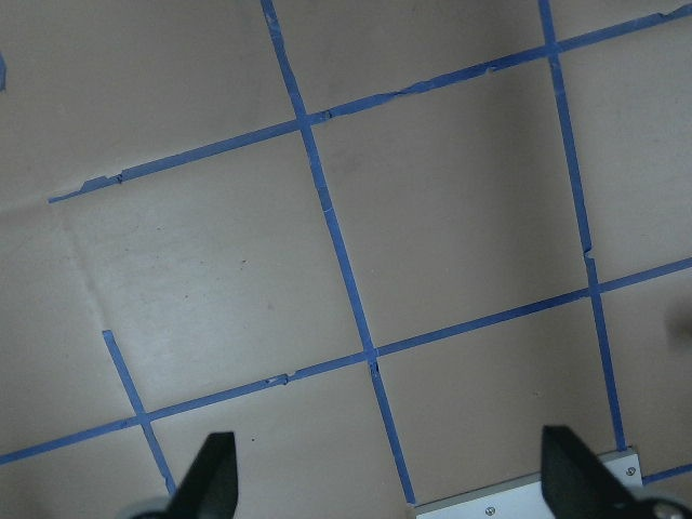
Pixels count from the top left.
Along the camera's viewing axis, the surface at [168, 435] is 52.9 cm out.
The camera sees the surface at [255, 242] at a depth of 48.8 cm.
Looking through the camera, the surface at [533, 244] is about 50.1 cm away.
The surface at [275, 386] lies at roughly 52.2 cm from the camera.
